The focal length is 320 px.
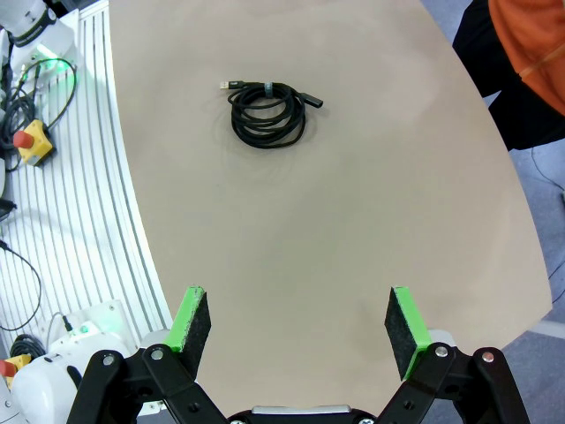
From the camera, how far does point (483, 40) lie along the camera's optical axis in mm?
565

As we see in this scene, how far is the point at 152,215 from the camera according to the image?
1.433 feet

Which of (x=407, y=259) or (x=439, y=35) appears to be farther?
(x=439, y=35)

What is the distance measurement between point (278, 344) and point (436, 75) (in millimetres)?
496

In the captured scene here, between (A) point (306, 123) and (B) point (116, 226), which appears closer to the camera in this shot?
(A) point (306, 123)

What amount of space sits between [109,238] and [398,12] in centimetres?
70.9

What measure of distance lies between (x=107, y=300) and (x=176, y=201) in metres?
0.296

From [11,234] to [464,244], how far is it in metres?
0.944

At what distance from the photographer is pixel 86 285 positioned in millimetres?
565

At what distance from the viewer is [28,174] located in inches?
23.74

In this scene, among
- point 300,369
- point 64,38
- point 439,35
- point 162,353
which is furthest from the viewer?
point 64,38

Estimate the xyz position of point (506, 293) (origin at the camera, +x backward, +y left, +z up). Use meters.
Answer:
(-0.420, -0.357, -0.119)

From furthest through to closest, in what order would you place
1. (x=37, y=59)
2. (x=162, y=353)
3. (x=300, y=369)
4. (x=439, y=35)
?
(x=37, y=59), (x=439, y=35), (x=300, y=369), (x=162, y=353)

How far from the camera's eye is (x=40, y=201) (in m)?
0.592

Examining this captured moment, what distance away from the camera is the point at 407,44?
47.9 cm

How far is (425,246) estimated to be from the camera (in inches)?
16.95

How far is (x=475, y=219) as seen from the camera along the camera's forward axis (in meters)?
0.436

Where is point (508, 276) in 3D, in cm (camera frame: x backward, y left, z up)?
(-42.4, -36.3, -9.1)

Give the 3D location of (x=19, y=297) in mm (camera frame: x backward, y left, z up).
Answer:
(-561, 618, -184)

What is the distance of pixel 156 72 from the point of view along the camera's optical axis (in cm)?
47.0

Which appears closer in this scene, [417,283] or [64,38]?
[417,283]

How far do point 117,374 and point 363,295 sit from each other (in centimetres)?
37.6

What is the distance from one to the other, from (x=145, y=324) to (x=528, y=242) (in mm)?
704
